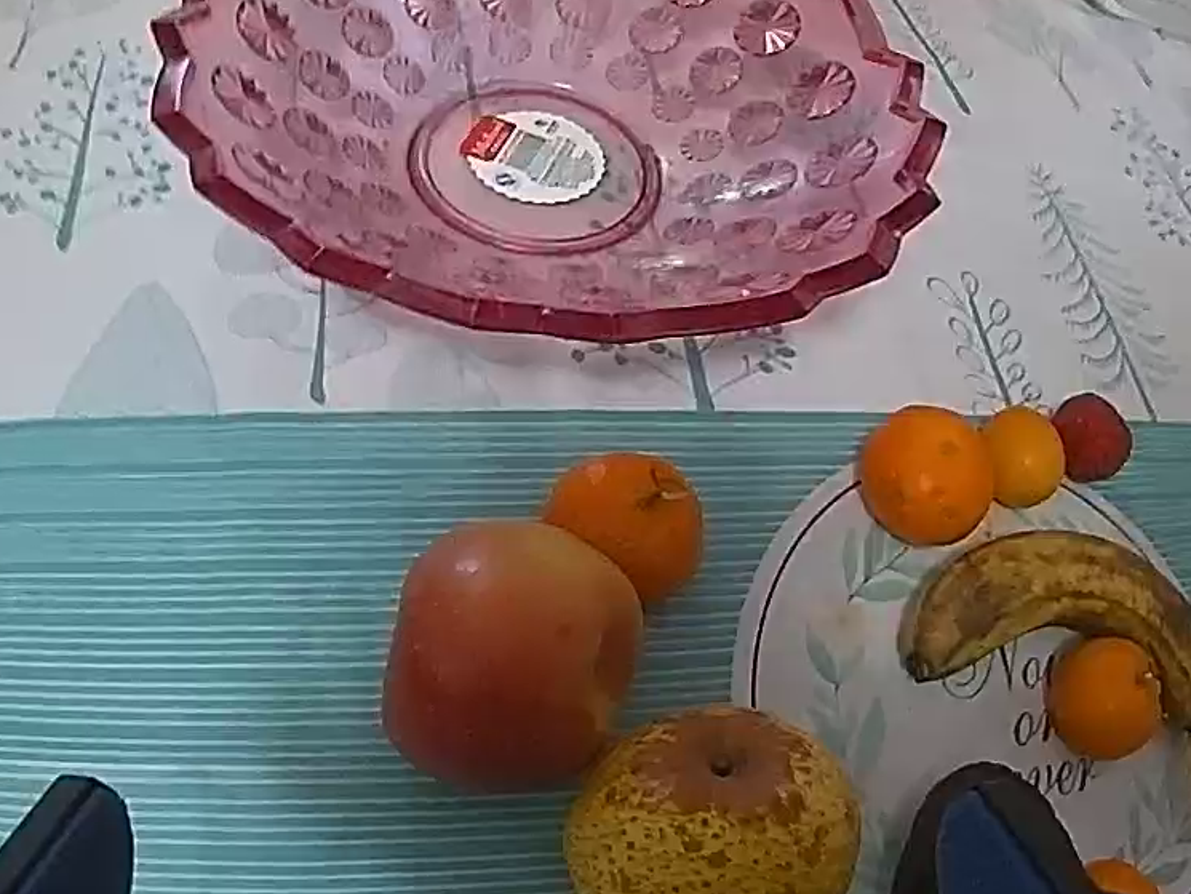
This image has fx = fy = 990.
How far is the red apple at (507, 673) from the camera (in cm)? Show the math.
Actual span ~ 6.7 cm
Edges: (478, 792), (545, 522)
Span in the image = sqrt((545 - 478)**2 + (792 - 522)**2) = 278 px
Depth = focal length * actual span / span in the image = 990 * 6.7 / 278 = 23.9 cm
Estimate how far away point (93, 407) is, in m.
0.301
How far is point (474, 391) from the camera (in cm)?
32.0
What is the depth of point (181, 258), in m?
0.331
